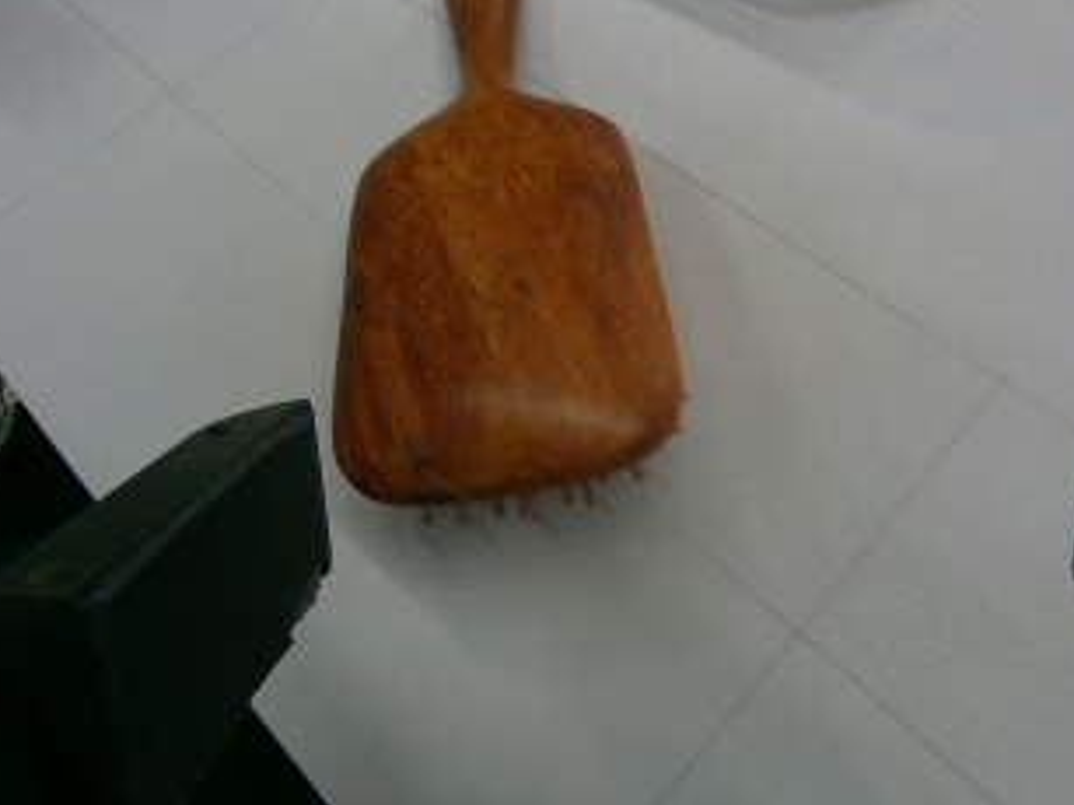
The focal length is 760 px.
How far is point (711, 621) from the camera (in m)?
0.20
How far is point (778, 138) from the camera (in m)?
0.26
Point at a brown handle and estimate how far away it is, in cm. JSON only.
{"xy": [491, 29], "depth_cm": 26.0}
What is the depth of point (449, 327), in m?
0.18
